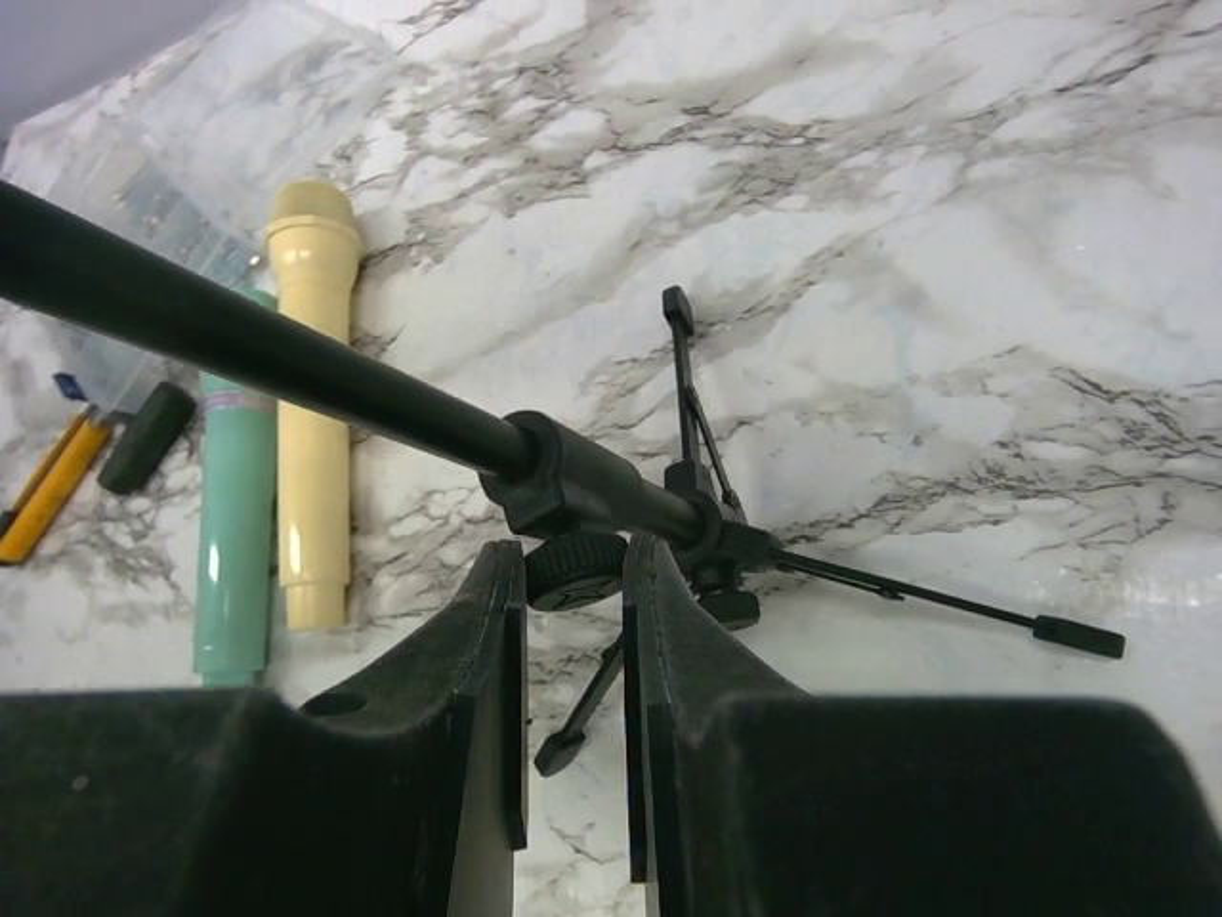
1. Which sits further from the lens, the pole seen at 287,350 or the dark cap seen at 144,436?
The dark cap.
